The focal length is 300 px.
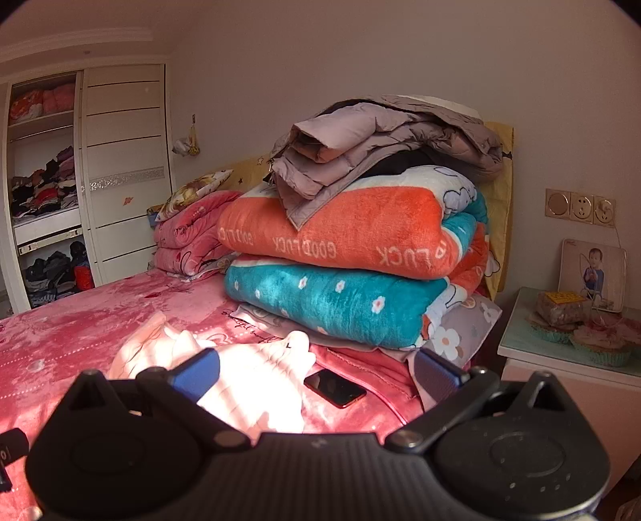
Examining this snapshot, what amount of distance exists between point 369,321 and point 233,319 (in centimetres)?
47.7

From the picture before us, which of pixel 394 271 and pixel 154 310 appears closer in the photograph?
pixel 394 271

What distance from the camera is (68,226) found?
1.771 m

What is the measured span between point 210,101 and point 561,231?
2.076m

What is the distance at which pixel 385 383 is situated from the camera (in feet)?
1.720

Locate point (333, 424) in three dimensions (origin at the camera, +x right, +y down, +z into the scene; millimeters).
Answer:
(22, 232, 445)

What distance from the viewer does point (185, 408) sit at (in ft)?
0.215

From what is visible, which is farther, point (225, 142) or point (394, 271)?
point (225, 142)

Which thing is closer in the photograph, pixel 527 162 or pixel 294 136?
pixel 294 136

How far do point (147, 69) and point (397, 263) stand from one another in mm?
2894

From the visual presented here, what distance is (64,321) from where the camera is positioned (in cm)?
86.8

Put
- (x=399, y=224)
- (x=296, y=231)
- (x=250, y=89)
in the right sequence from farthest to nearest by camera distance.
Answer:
(x=250, y=89) → (x=296, y=231) → (x=399, y=224)

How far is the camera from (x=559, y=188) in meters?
0.643

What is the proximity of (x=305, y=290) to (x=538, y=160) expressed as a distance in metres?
0.782

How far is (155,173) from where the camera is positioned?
7.289ft

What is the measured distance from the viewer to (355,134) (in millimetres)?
461

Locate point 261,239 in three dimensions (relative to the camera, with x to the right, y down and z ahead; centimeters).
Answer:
(-13.6, -9.6, 69.1)

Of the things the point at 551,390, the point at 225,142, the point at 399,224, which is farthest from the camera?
the point at 225,142

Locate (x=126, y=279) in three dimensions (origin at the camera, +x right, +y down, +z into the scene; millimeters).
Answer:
(-1078, -9, 1427)

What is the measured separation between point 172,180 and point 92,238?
34.43 inches

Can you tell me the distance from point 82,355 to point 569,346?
1.247 metres

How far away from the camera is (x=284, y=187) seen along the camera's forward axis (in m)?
0.612

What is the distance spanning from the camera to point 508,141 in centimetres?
66.8
